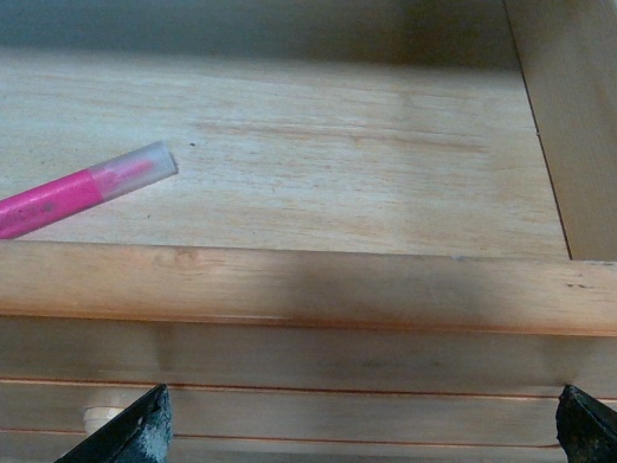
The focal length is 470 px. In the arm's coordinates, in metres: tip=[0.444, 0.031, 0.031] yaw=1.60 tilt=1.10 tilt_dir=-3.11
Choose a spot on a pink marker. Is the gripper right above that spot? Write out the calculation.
Pink marker: pixel (51, 205)
Where the gripper would land: (355, 395)
Offset right in the image: about -0.124 m
Offset up in the image: about 0.104 m
Image right, in the arm's axes = (cos(yaw), sin(yaw)) = (cos(1.60), sin(1.60)) = (-0.029, 1.000)
Image up, in the arm's axes = (-sin(yaw), cos(yaw)) = (-1.000, -0.029)
Move = offset right * image right + offset up * image up = -0.124 * (-0.029, 1.000) + 0.104 * (-1.000, -0.029) = (-0.100, -0.127) m
Target = tip + move = (0.444, 0.031) + (-0.100, -0.127) = (0.344, -0.096) m
Distance to move = sqrt((-0.100)^2 + (-0.127)^2) = 0.162 m
Lined up (within 0.02 m)? 0.162 >= 0.02, so no
